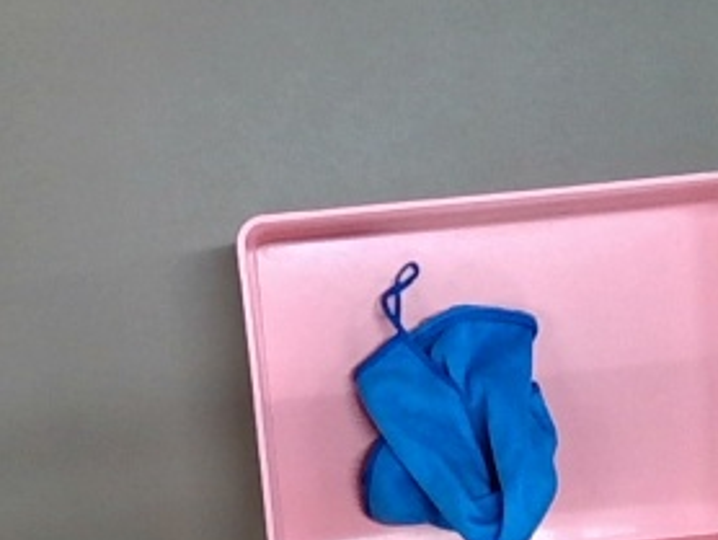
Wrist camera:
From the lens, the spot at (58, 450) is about 60.9cm away.
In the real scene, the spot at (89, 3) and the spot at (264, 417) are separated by 26.9cm, point to point.
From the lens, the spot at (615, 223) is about 64.7cm away.
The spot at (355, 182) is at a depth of 62.7cm.
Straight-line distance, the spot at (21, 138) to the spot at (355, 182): 20.5cm.
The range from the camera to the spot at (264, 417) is 57.7cm.
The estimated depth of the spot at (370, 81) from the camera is 62.6cm.
